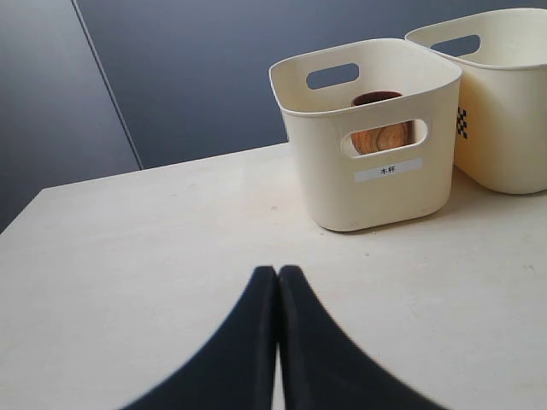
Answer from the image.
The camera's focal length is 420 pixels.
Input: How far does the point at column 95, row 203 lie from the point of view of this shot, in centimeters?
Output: ~66.6 cm
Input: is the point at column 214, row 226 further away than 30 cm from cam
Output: Yes
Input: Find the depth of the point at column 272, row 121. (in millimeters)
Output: ~1095 mm
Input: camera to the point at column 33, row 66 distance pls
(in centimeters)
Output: ~99.4 cm
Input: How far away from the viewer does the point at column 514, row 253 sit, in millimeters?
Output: ~403 mm
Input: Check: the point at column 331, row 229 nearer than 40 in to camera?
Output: Yes
